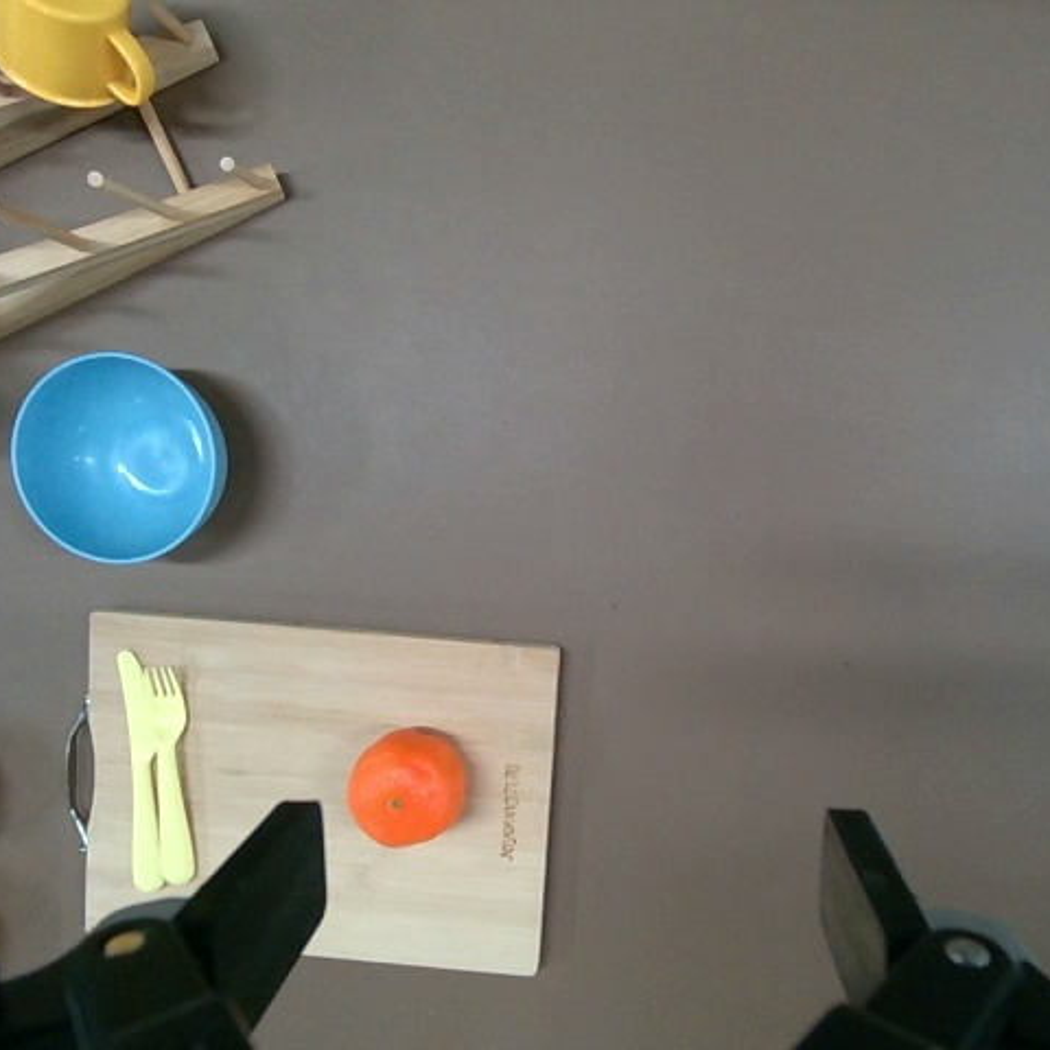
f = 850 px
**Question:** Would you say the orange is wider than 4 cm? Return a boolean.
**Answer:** true

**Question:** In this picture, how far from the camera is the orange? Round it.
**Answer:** about 53 cm

